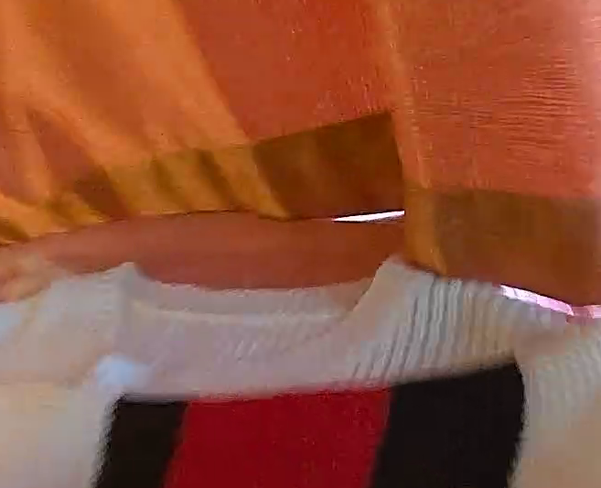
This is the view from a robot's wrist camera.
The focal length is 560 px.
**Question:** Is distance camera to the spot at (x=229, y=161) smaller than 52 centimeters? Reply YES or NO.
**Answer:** YES

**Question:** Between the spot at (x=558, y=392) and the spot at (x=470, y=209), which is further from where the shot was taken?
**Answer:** the spot at (x=470, y=209)

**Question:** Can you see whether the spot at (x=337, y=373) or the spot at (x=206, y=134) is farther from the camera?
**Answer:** the spot at (x=206, y=134)

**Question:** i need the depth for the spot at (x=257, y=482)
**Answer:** 22 centimeters

